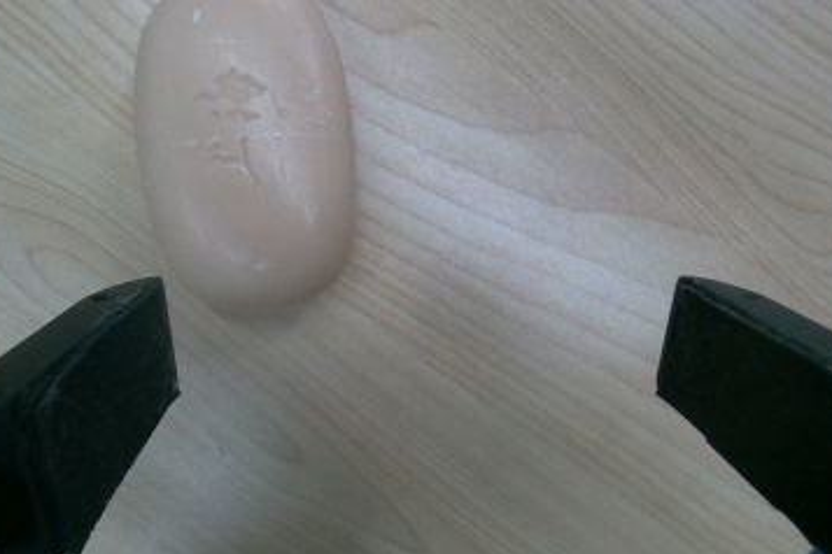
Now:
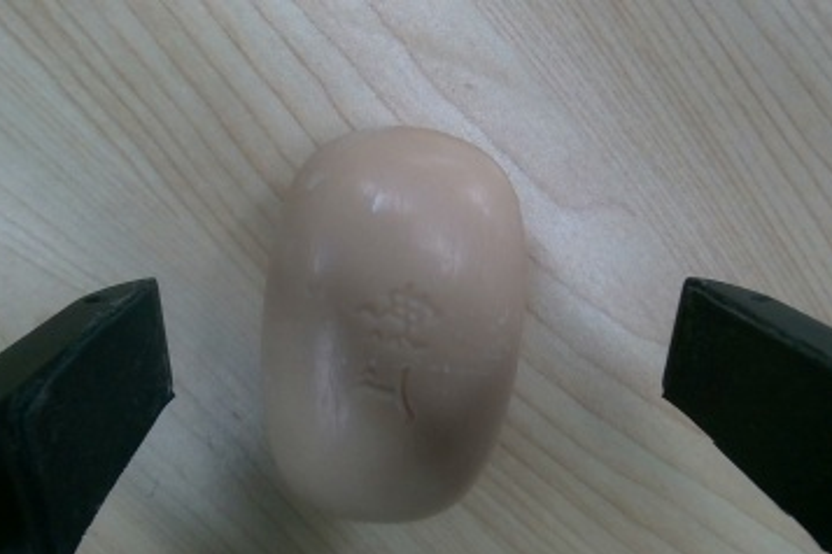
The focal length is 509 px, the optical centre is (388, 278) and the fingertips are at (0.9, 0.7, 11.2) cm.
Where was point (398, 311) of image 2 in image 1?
[228, 93]
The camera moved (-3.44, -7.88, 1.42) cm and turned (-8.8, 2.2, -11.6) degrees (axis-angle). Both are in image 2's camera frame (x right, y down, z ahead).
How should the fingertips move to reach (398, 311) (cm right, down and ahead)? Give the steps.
Match in image 1: (228, 93)
Lens distortion: small
Without the rotation = (228, 93) rotated by (8.8, -2.2, 11.6) degrees = (246, -38)
Parallax in y = -38 − 311 = -349 px
Pixels from centre = -38 − 278 = -316 px
Depth = (focal length × move down − pixels from centre × move ahead) / parallax = (509 × (-7.88) − (-316) × 1.42) / (-349) = (-4010.92 − (-448.72)) / (-349) = -3562.2 / (-349) = 10.2 cm
Right of the camera = (x − centre x) × depth / focal length = (398 − 388) × 10.2 / 509 = 0.2 cm
Down from the camera = (y − centre y) × depth / focal length = (311 − 278) × 10.2 / 509 = 0.7 cm
From the fingertips = (right, down, depth) − fingertips = (0.2, 0.7, 10.2) − (0.9, 0.7, 11.2) = (-0.7, 0.0, -1.0) cm
Would the fingertips close on that exact spot? yes
